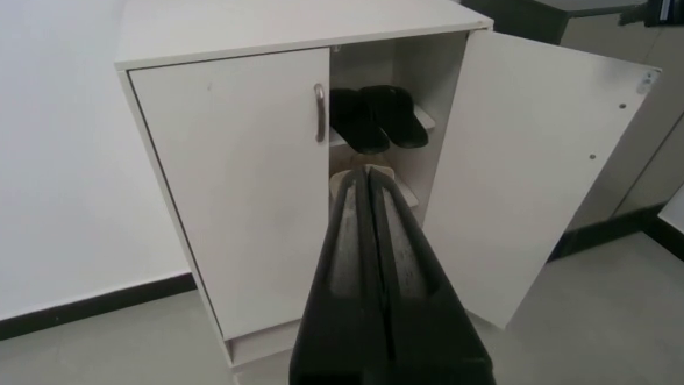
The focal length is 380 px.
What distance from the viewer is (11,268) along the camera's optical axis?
0.84 m

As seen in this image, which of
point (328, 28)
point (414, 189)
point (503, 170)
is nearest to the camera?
point (328, 28)

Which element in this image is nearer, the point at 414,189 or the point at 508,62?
the point at 508,62

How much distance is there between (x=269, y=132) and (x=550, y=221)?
0.55 meters

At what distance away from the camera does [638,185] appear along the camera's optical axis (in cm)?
122.9

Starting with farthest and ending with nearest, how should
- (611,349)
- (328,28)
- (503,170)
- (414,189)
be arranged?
(611,349) > (414,189) > (503,170) > (328,28)

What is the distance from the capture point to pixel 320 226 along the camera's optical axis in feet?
2.38

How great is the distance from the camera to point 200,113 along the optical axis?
1.652 feet

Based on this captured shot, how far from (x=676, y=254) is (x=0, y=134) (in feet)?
6.88

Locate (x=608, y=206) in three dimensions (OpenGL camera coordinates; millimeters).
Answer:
(885, -46, -1261)

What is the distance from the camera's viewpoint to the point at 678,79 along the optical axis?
0.92m

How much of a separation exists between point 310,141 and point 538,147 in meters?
0.40

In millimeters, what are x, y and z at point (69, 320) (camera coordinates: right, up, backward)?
(-720, -338, -981)

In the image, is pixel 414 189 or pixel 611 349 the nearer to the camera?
pixel 414 189

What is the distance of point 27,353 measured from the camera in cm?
93.0

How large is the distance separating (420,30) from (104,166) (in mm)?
670

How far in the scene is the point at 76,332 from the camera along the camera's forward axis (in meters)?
0.97

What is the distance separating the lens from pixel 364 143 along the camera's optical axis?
0.68m

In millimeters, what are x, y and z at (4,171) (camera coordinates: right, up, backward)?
(-643, 40, -709)

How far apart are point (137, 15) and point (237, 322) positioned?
0.61m

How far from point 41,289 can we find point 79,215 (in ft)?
0.84

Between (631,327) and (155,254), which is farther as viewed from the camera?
(631,327)

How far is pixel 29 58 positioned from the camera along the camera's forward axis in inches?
24.28
